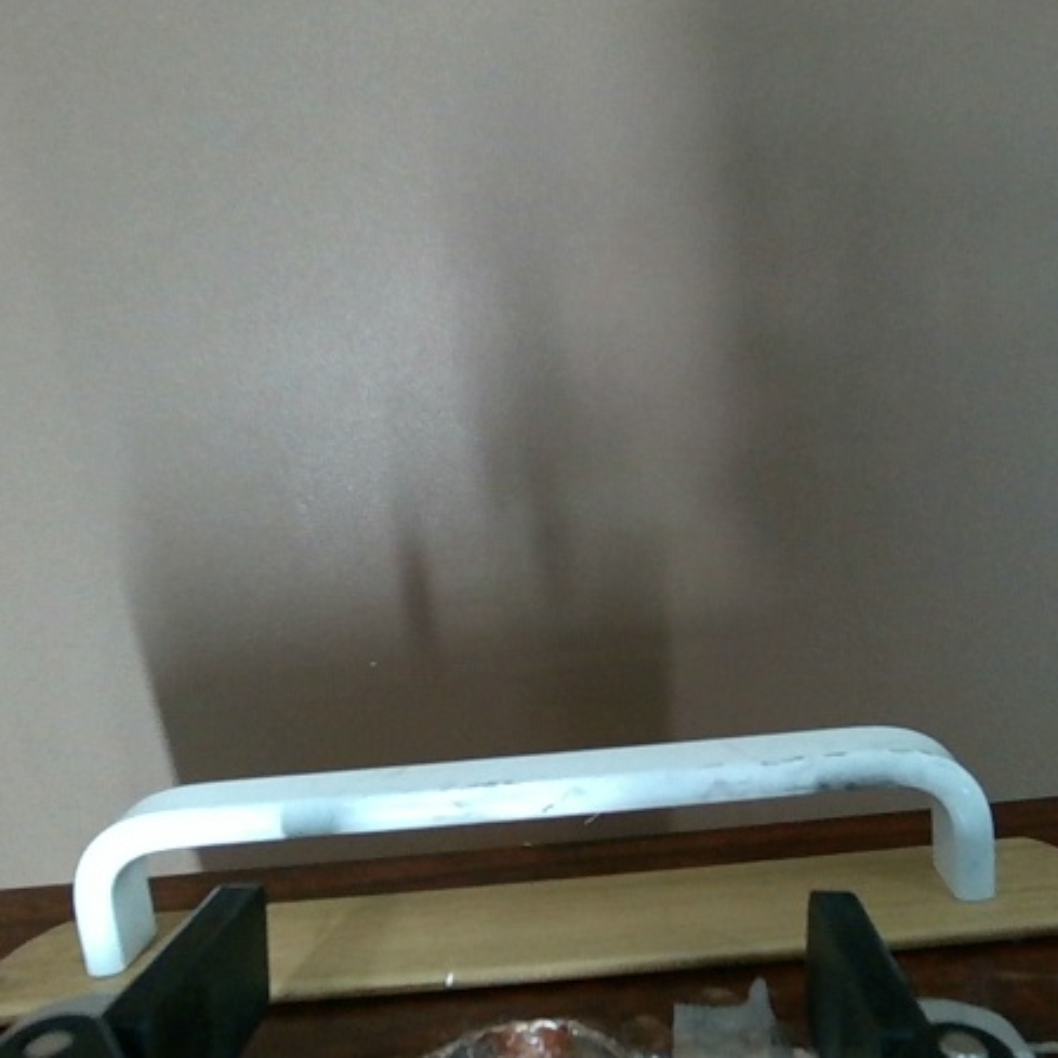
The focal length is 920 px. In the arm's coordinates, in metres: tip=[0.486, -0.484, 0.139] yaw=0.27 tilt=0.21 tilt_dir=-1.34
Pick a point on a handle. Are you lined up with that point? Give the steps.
Handle: pixel (540, 795)
Where the gripper would land: (566, 626)
Error right in the picture ≈ 0.001 m
Error up in the picture ≈ 0.019 m (measured parallel to the ground, though from here the point appears below the landing spot)
Picture right, in the arm's axes = (cos(yaw), sin(yaw)) = (cos(0.27), sin(0.27)) = (0.964, 0.267)
Picture up, in the arm's axes = (-sin(yaw), cos(yaw)) = (-0.267, 0.964)
Move = error right × picture right + error up × picture up = 0.001 × (0.964, 0.267) + 0.019 × (-0.267, 0.964) = (-0.004, 0.019) m
New position = tip + move = (0.486, -0.484) + (-0.004, 0.019) = (0.482, -0.465) m
Length of the move = √((-0.004)² + 0.019²) = 0.019 m
Lined up (within 0.02 m)? 0.019 < 0.02, so yes
